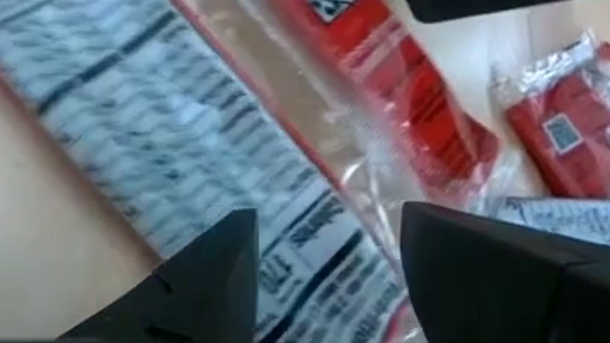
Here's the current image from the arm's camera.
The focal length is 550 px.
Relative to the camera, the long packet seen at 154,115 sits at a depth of 12 centimeters.
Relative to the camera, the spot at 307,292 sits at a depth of 12 centimeters.
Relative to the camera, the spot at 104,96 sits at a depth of 11 centimeters.
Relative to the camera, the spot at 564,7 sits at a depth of 28 centimeters.
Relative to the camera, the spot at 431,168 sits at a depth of 16 centimeters.
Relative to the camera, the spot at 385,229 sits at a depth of 14 centimeters.
